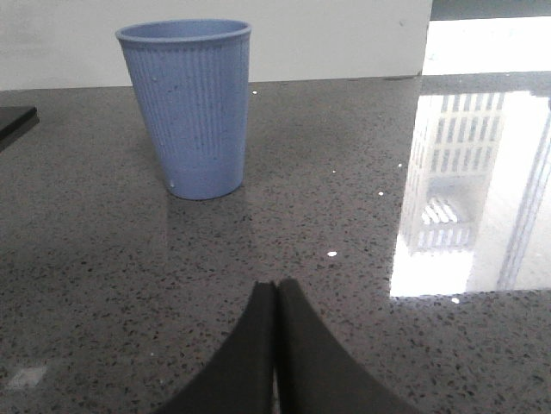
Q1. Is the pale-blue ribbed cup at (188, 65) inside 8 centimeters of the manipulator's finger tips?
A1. no

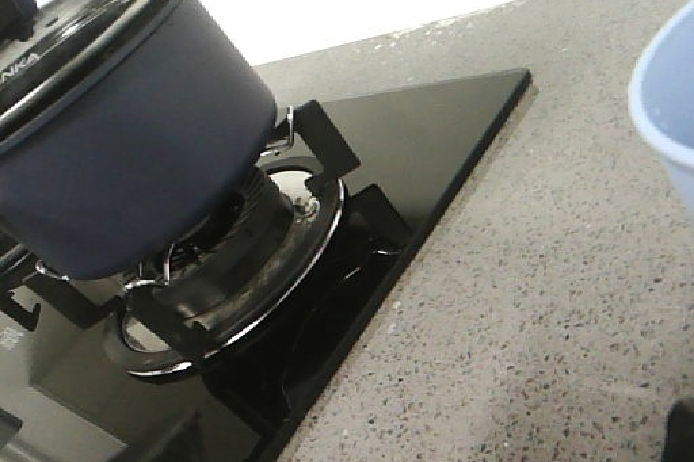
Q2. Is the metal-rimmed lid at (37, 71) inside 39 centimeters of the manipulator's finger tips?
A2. yes

